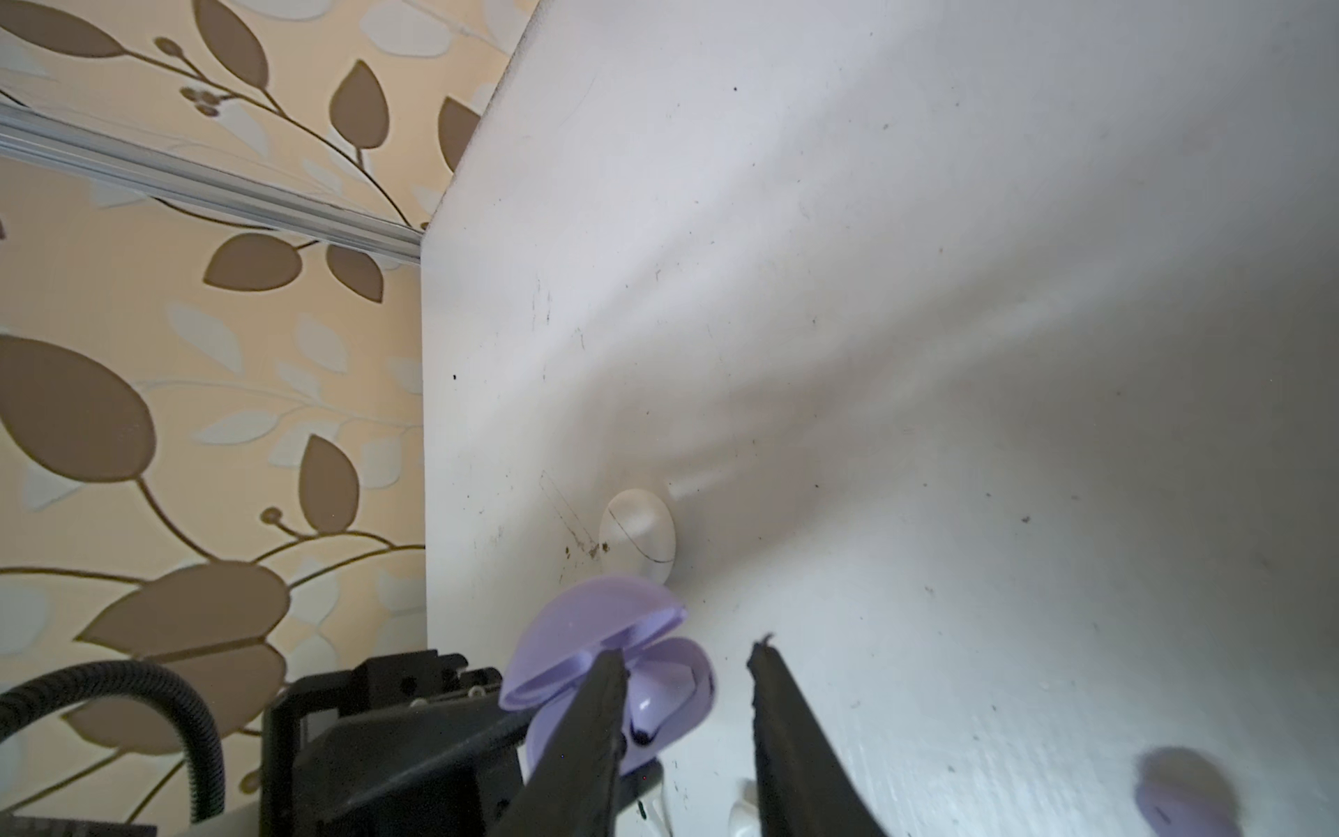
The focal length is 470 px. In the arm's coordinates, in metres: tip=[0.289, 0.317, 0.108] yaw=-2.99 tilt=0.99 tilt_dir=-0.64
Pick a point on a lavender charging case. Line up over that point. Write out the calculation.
Lavender charging case: pixel (616, 612)
Going straight down, the gripper lands at: (890, 597)
Offset right in the picture ≈ -0.023 m
Offset up in the picture ≈ 0.008 m (as if seen from straight overhead; perspective puts the point's pixel below the landing spot)
Picture right, in the arm's axes = (cos(yaw), sin(yaw)) = (cos(-2.99), sin(-2.99)) = (-0.989, -0.151)
Picture up, in the arm's axes = (-sin(yaw), cos(yaw)) = (0.151, -0.989)
Move = offset right × picture right + offset up × picture up = -0.023 × (-0.989, -0.151) + 0.008 × (0.151, -0.989) = (0.024, -0.004) m
New position = tip + move = (0.289, 0.317) + (0.024, -0.004) = (0.313, 0.313) m
Length of the move = √(0.024² + (-0.004)²) = 0.024 m
Already lined up (within 0.02 m)? 0.024 ≥ 0.02, so no
